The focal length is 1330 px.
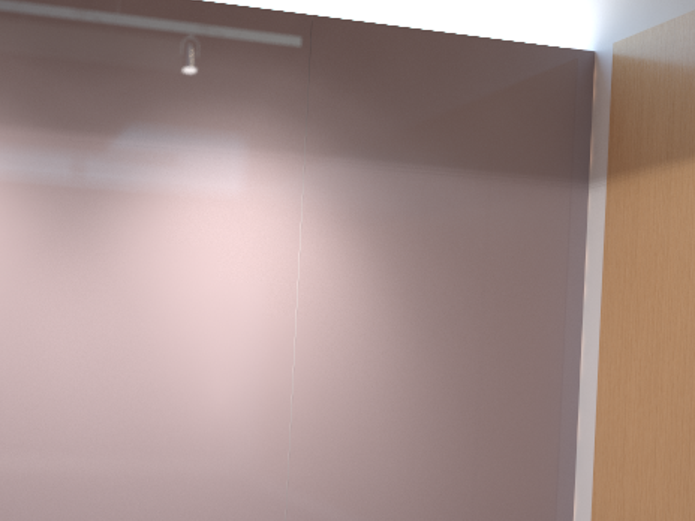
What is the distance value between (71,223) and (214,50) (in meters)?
1.09

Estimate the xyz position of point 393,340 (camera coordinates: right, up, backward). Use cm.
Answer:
(23, -40, -662)

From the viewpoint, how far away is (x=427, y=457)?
21.8ft

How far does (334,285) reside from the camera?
6.54 m

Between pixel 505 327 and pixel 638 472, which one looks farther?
pixel 505 327

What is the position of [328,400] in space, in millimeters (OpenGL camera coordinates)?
(-92, -689, -6506)

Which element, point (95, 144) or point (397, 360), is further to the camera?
point (397, 360)

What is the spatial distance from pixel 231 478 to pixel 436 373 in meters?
1.17

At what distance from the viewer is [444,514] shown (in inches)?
262

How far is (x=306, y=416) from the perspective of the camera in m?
6.46

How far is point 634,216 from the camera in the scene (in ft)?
21.4

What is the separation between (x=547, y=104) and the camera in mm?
6950

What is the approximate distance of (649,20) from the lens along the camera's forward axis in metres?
6.54

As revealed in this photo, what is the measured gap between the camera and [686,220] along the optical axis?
239 inches

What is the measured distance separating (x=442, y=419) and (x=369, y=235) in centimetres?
100

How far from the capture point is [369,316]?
21.6 ft

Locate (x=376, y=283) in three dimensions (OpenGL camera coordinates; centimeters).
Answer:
(14, -12, -661)

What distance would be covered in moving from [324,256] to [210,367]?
784 mm

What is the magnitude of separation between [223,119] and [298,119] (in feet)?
1.23

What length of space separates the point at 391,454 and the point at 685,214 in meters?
1.84

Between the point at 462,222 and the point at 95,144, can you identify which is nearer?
the point at 95,144
